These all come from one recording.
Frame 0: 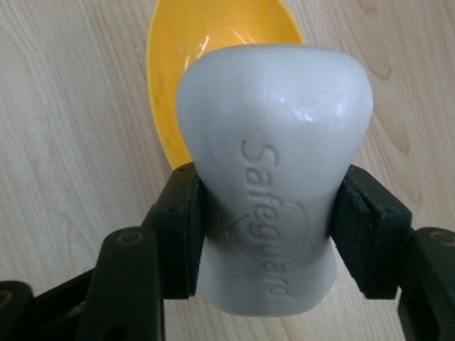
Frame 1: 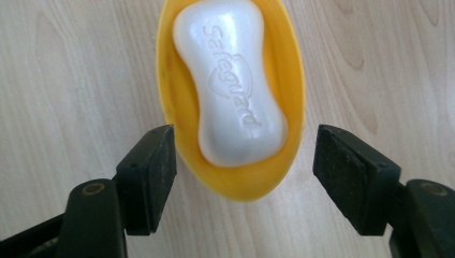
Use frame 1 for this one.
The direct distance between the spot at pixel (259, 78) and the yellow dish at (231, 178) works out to 5.7 cm.
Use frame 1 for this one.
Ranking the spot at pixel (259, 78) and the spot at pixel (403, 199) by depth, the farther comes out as the spot at pixel (259, 78).
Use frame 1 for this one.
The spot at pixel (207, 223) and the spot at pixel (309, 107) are 11.9 cm apart.
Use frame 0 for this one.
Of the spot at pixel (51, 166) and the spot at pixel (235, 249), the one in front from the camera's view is the spot at pixel (235, 249).
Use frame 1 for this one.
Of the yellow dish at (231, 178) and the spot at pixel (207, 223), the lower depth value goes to the yellow dish at (231, 178).
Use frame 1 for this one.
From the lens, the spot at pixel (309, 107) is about 17.8 cm away.
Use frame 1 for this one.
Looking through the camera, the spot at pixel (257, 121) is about 12.4 cm away.
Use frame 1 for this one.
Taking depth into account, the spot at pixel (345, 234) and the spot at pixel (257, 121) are 13.0 cm apart.
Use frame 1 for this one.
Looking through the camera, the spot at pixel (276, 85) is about 13.4 cm away.
